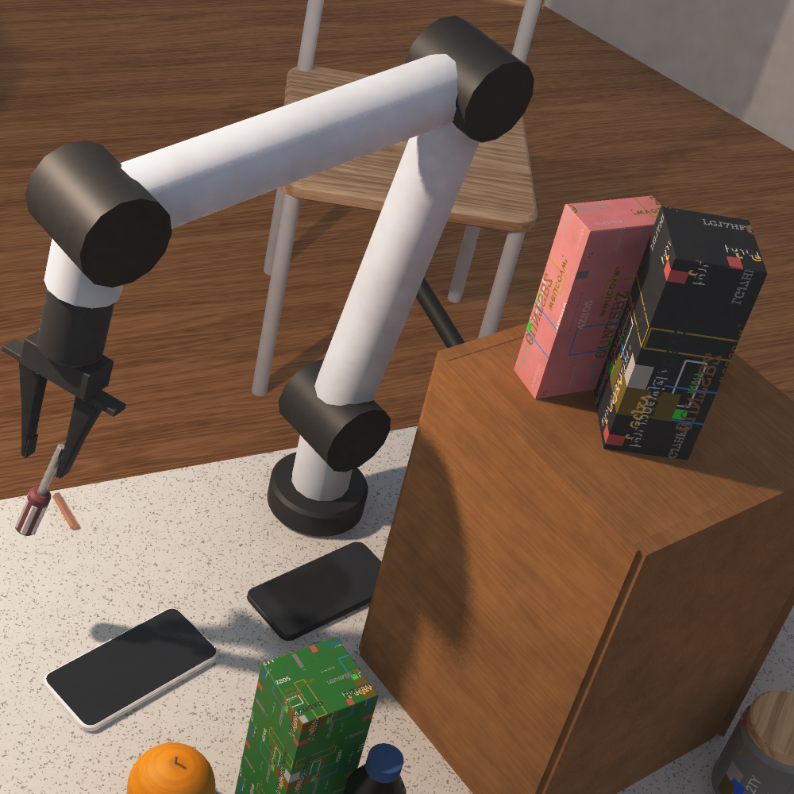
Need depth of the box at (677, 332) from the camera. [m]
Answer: approx. 1.14 meters
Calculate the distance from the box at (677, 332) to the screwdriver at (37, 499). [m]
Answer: approx. 0.60 meters
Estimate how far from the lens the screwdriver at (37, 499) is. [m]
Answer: approx. 1.36 meters
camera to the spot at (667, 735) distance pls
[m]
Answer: approx. 1.42 meters
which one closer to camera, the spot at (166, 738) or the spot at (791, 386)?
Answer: the spot at (166, 738)
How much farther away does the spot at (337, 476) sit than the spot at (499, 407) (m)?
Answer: approx. 0.37 meters
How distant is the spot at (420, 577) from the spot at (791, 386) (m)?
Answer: approx. 1.88 meters
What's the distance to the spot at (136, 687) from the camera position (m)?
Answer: approx. 1.42 meters
